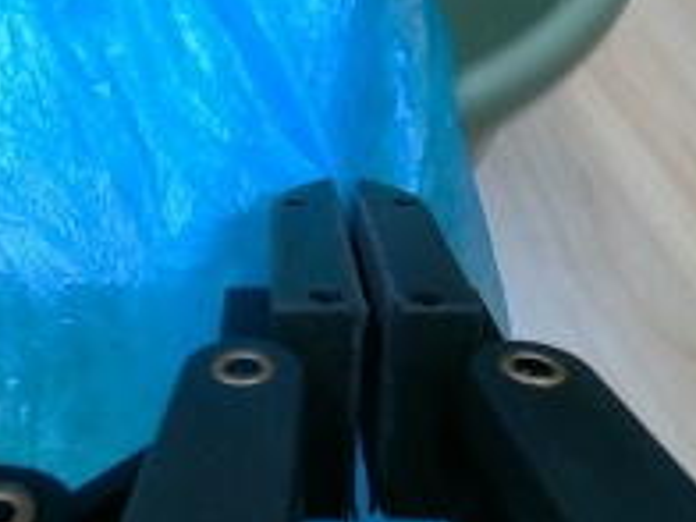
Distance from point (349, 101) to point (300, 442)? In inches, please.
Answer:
approx 3.3 inches
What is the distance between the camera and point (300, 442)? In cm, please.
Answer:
That's 6.4 centimetres.
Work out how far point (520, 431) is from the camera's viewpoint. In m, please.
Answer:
Point (520, 431) sits about 0.065 metres away.
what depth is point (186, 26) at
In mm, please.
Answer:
141 millimetres from the camera.
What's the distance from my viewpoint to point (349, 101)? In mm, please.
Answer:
136 millimetres from the camera.
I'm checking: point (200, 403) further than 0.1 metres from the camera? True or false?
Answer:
false
